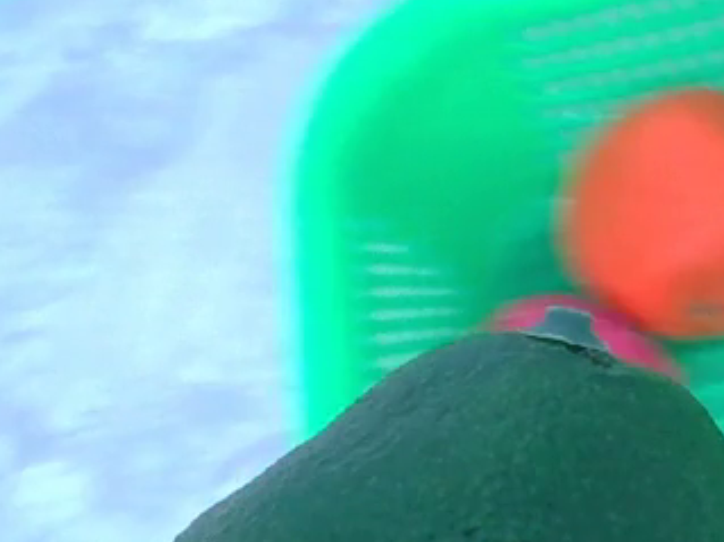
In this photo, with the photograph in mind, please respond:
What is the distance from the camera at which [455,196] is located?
30.3 centimetres

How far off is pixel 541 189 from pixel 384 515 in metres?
0.265

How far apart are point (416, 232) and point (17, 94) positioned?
0.257 metres

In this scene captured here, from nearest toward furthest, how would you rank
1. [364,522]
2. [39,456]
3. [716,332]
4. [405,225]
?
[364,522], [716,332], [405,225], [39,456]

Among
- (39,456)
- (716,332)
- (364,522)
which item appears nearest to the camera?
(364,522)

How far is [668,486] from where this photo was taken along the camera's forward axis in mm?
72

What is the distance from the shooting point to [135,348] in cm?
38.5

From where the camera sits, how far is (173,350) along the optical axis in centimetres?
37.7

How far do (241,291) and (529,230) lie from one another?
0.122m

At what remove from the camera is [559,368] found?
8.3 cm

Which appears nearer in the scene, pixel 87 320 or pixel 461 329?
pixel 461 329

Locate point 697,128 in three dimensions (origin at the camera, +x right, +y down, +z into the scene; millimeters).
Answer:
(94, -40, 246)

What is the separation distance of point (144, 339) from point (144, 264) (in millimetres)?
34

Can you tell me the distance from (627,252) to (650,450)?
18.7 cm

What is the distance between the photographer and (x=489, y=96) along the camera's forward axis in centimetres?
28.4

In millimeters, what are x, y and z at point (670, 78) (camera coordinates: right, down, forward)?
(97, -61, 280)

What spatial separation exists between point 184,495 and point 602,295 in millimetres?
188

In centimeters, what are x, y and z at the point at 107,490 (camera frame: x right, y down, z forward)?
(-10.3, 9.0, 36.7)

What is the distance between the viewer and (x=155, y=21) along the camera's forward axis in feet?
1.441

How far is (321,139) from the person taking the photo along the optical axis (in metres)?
0.268

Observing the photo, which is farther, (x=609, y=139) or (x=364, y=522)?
(x=609, y=139)

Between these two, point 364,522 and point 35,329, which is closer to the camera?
point 364,522

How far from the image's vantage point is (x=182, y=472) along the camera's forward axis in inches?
14.06
